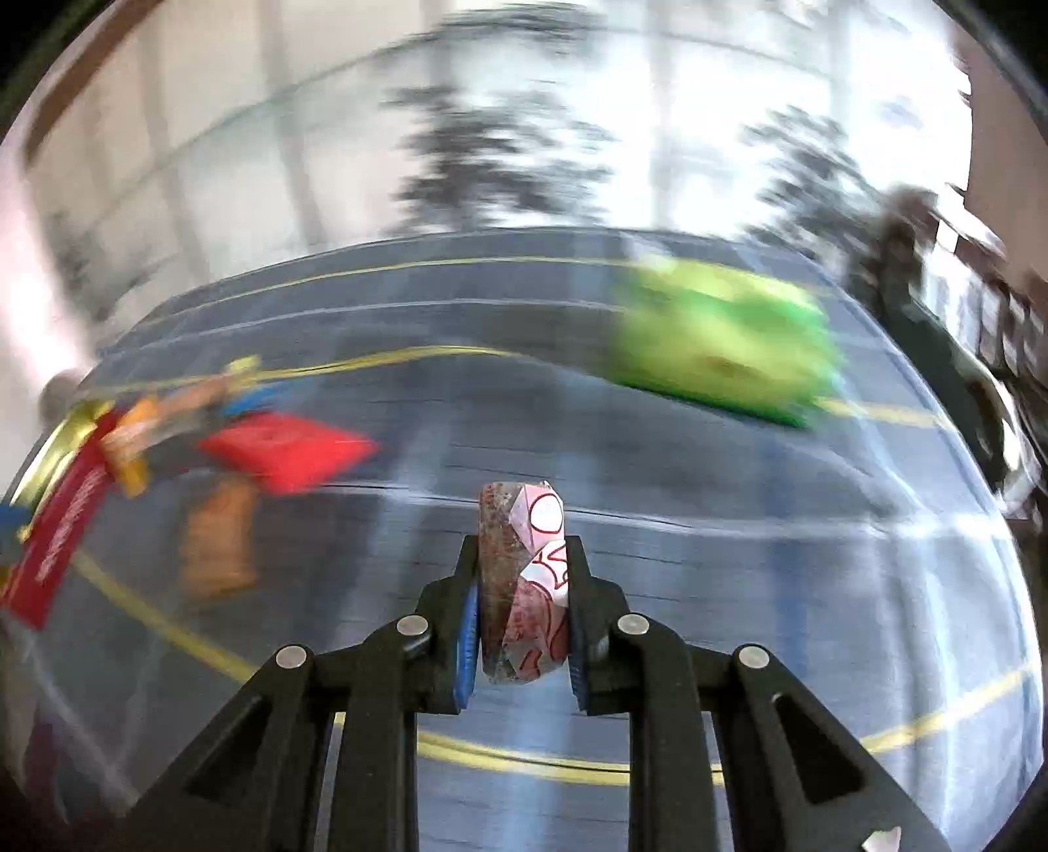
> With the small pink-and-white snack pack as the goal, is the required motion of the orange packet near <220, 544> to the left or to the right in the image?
Right
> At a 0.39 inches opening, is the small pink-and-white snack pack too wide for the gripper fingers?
Yep
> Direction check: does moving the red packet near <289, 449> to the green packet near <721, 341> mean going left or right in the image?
Right
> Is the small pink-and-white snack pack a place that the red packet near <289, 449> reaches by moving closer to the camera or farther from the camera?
Closer
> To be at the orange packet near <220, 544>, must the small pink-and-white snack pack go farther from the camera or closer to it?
Farther
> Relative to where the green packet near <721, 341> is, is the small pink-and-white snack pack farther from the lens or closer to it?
Closer
